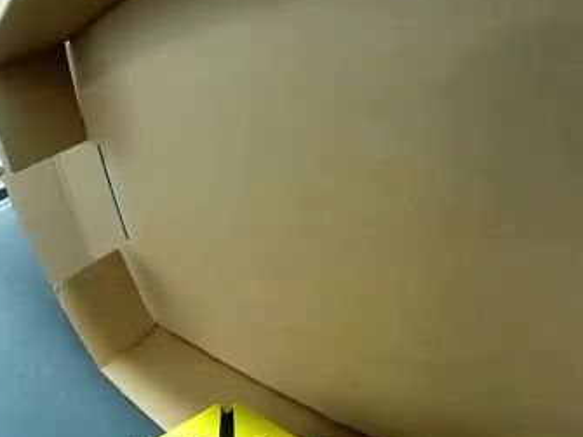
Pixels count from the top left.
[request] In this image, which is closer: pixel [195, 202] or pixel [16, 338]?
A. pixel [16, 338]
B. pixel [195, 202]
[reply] B. pixel [195, 202]
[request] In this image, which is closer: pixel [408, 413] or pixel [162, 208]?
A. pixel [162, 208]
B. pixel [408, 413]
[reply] B. pixel [408, 413]
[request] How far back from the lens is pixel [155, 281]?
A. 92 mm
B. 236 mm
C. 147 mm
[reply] C. 147 mm
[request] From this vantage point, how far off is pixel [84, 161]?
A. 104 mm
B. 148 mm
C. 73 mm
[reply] B. 148 mm
